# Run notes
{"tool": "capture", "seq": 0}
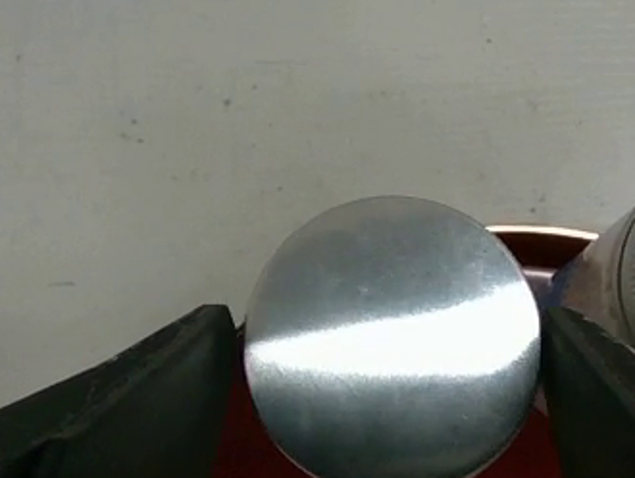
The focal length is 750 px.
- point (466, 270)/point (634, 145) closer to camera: point (466, 270)
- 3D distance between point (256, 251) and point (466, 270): 18cm
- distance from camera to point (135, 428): 10cm
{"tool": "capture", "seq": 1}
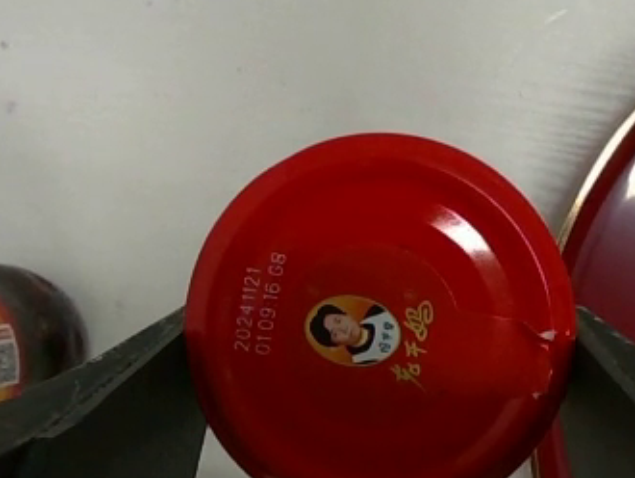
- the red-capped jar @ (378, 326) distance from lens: 12cm
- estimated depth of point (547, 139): 26cm
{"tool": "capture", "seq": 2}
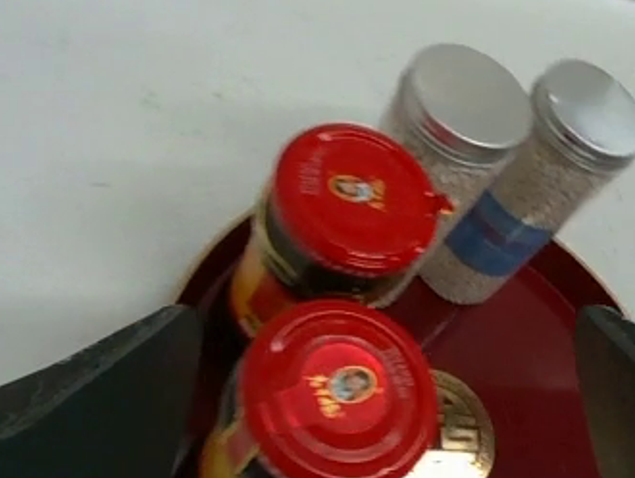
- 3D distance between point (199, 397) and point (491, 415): 16cm
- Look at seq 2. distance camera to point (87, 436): 10cm
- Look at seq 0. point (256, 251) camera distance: 31cm
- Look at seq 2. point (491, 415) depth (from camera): 41cm
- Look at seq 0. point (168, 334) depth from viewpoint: 13cm
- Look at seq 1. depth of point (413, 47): 27cm
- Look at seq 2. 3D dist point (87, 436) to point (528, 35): 59cm
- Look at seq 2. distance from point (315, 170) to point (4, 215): 19cm
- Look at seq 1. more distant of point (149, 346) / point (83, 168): point (83, 168)
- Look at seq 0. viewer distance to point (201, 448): 13cm
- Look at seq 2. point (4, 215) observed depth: 39cm
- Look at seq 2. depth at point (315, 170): 28cm
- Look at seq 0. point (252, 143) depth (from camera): 32cm
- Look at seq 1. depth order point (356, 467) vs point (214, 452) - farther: point (214, 452)
